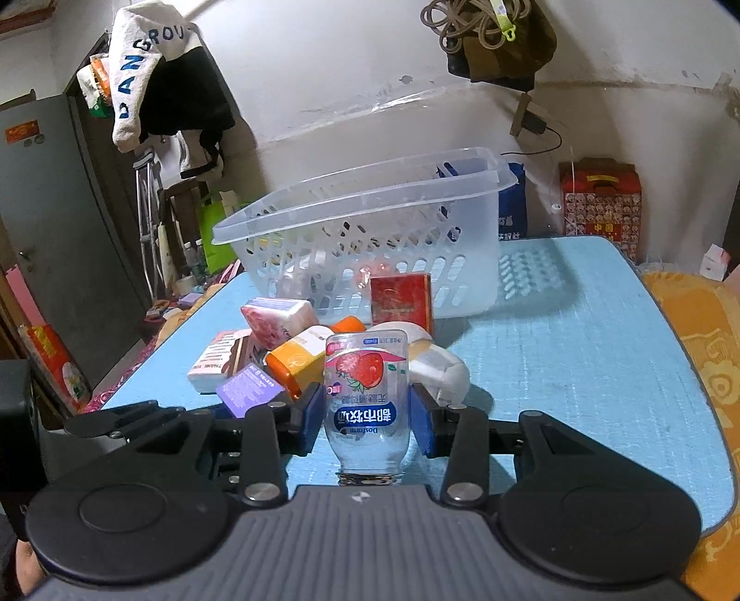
| the spot at column 447, row 44 distance to camera | 63.0 centimetres. |
| the spot at column 612, row 155 depth estimate | 74.8 centimetres. |
| closer to viewer the spot at column 410, row 465 vs the spot at column 150, row 290 | The spot at column 410, row 465. |
| true distance the spot at column 554, row 100 to the spot at column 525, row 364 | 91.1 centimetres. |
| range to the spot at column 554, row 100 | 73.9 centimetres. |
| the spot at column 525, row 364 camera depth | 23.4 centimetres. |
| direct distance the spot at column 150, row 290–the spot at column 447, row 44 | 168.5 centimetres. |
